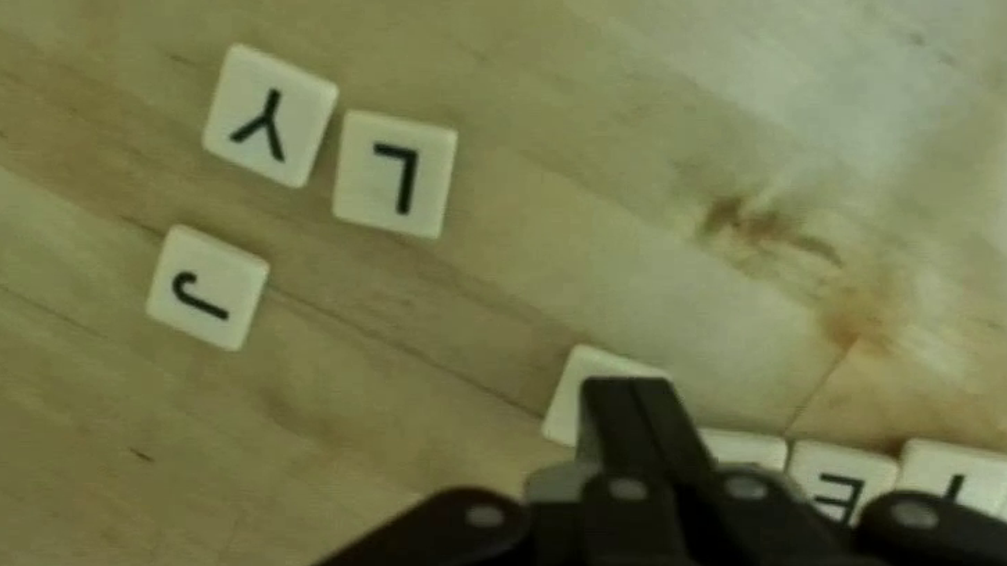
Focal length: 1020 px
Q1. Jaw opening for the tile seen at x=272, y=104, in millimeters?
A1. approximately 19 mm

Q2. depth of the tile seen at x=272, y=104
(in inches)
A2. approximately 6.6 in

